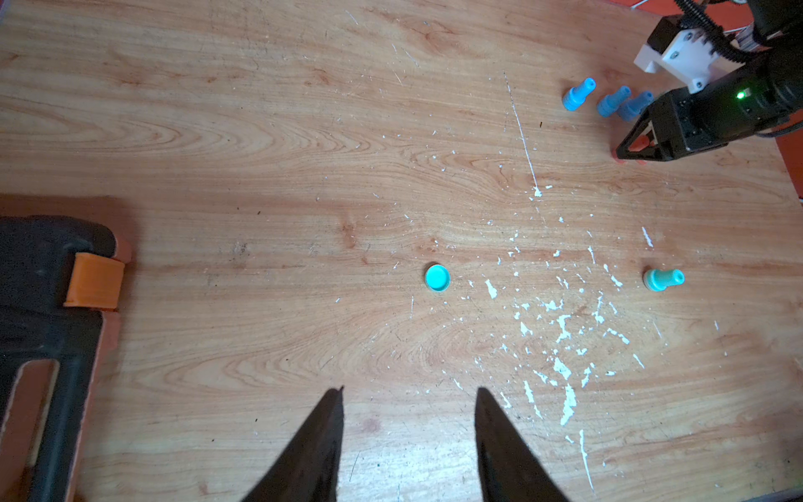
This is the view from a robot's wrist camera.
(1) Should the TCP slide left or right to align with the teal cap at [659, 279]? Tell me briefly.
Solution: Right, that's it.
